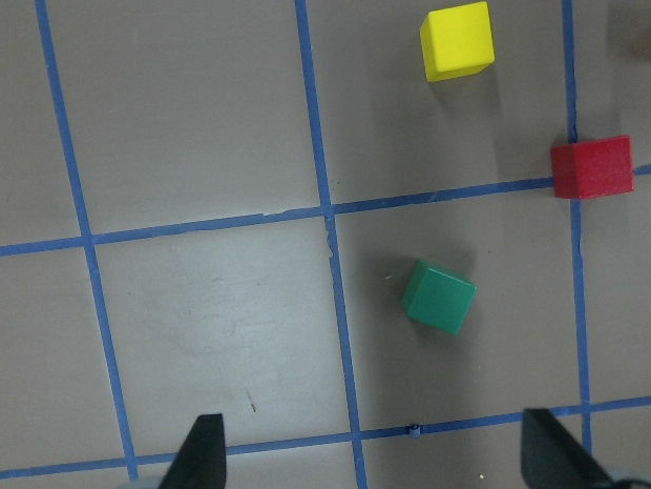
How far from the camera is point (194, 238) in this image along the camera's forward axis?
479 mm

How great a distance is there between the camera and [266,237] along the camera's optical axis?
47.7 cm

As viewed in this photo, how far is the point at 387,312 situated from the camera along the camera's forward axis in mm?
486

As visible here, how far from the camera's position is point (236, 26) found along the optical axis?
45.0cm

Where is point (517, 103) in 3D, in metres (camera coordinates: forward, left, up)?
(0.456, -0.180, 0.132)

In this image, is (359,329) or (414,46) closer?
(414,46)

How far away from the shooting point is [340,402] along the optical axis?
0.50 m

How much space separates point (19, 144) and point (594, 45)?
0.55m

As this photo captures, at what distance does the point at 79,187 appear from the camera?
474 millimetres

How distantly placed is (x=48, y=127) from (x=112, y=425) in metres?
0.30

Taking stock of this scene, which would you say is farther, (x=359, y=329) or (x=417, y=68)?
(x=359, y=329)

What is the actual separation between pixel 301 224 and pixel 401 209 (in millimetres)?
98

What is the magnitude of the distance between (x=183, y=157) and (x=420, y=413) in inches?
13.77

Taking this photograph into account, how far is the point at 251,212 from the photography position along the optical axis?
47.4cm

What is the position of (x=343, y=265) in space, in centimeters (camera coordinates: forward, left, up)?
(48.0, -1.8, -2.1)

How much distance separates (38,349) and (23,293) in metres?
0.06

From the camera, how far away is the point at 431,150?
46.3 cm

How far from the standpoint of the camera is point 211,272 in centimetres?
48.3

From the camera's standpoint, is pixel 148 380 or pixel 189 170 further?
pixel 148 380

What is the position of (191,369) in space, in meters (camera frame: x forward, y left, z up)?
(0.498, 0.136, -0.128)

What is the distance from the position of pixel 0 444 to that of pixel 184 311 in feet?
0.81
